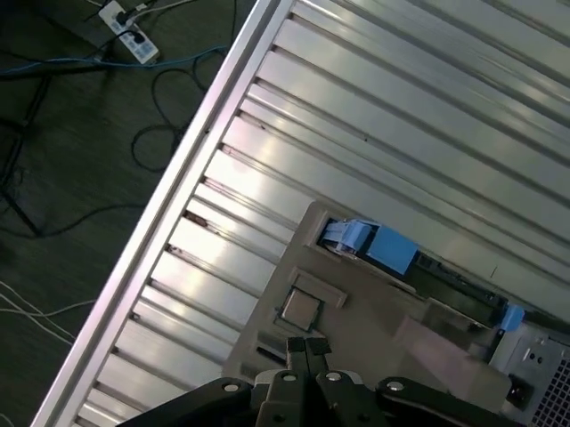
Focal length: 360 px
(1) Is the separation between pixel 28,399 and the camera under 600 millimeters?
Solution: Nope
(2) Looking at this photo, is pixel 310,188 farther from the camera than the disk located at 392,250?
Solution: Yep
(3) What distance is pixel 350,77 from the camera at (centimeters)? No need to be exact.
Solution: It's 38 centimeters away.
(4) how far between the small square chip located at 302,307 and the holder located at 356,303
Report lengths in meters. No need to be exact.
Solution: About 0.06 meters apart.
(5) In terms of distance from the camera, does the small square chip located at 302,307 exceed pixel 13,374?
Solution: Nope
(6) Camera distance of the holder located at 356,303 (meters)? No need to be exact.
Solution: Around 0.36 meters.
